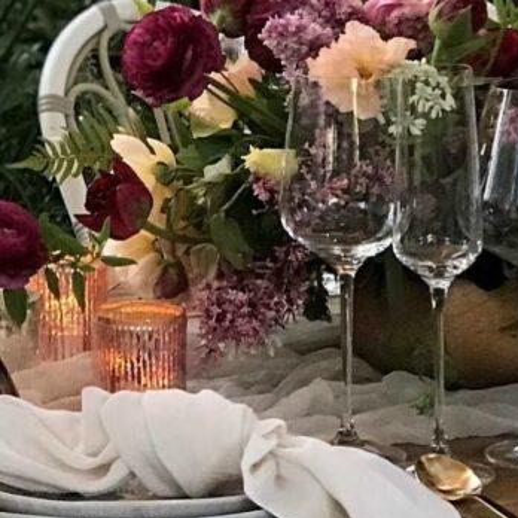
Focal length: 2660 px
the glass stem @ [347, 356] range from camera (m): 1.6
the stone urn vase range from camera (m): 1.8
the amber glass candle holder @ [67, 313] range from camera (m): 1.8
